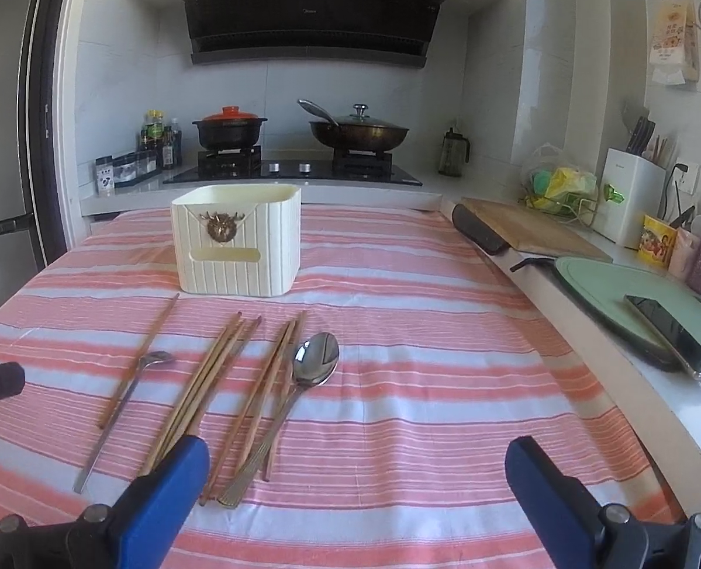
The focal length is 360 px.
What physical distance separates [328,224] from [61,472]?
64.9cm

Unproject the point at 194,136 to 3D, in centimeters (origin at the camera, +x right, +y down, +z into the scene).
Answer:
(-63.3, -62.5, 129.2)

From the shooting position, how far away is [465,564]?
0.532 ft

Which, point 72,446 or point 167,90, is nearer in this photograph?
point 72,446

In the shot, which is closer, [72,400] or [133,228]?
[72,400]

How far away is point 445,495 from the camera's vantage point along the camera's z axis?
212 mm

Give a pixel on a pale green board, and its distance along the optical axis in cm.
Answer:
(604, 283), 41.5 cm

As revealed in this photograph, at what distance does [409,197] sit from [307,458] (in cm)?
77.6

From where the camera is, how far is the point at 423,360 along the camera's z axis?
0.355 metres

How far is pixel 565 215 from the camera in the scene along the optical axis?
845 millimetres

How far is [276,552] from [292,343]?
8.82 inches

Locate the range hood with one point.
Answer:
(307, 16)

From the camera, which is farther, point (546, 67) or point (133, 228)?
point (546, 67)

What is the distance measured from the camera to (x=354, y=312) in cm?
43.5

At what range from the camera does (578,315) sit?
36.3 cm

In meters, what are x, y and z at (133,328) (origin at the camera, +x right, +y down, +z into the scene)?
(-0.260, 0.044, 0.372)

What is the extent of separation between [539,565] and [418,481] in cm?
10.9

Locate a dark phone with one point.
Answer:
(669,336)

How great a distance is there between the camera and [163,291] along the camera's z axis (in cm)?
45.4

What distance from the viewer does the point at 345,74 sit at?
1247 mm
